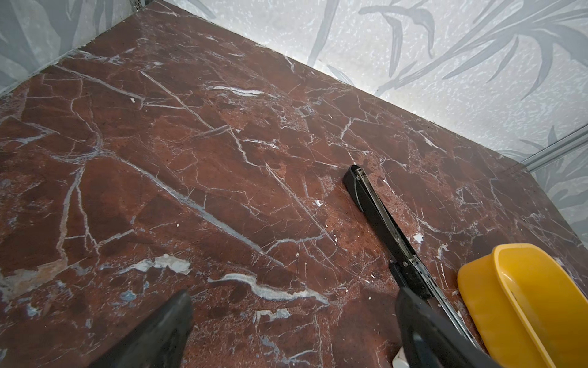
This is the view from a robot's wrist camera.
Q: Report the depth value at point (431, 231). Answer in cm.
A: 34.3 cm
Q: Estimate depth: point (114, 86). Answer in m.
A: 0.275 m
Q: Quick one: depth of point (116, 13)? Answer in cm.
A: 37.1 cm
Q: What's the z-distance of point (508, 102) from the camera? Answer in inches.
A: 22.6 in
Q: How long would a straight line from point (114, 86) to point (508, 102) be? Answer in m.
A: 0.897 m
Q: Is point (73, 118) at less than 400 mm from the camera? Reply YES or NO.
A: YES
